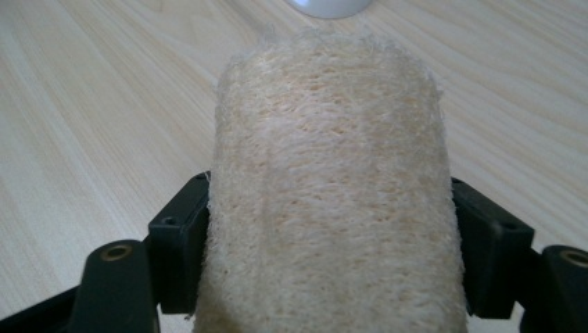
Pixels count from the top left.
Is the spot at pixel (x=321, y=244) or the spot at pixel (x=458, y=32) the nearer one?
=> The spot at pixel (x=321, y=244).
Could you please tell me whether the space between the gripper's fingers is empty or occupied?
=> The space between the fingers is occupied.
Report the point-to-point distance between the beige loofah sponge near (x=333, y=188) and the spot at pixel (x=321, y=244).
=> About 1.2 centimetres.
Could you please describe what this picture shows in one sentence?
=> A beige, fibrous loofah-like sponge sits between two black gripper fingers above a pale wood-grain surface, with part of a white object at the top edge.
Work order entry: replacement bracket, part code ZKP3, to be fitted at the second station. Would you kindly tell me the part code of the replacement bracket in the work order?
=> The part code is ZKP3.
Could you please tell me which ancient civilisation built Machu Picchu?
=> The Inca civilisation
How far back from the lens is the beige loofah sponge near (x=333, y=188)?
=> About 6.3 centimetres.
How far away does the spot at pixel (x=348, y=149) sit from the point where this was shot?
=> About 6.5 centimetres.
